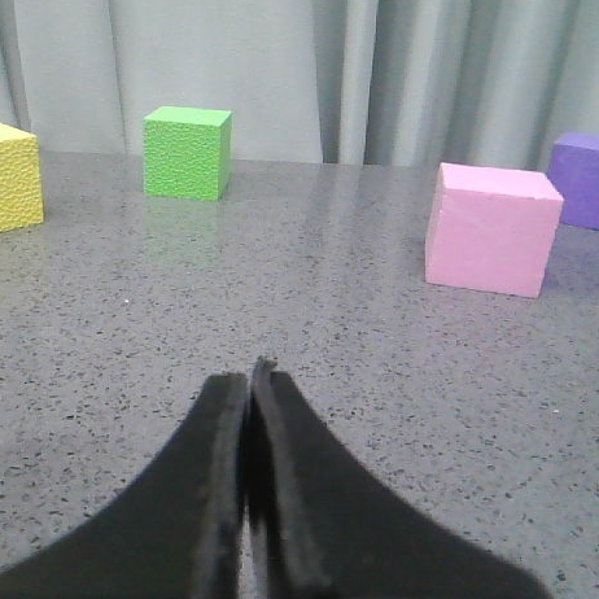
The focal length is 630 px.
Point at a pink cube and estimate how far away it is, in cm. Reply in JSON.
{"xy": [495, 217], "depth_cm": 35.6}
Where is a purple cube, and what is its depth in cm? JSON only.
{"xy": [593, 169], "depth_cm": 47.6}
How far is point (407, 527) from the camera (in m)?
0.069
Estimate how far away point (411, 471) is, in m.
0.228
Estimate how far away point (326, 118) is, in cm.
64.5
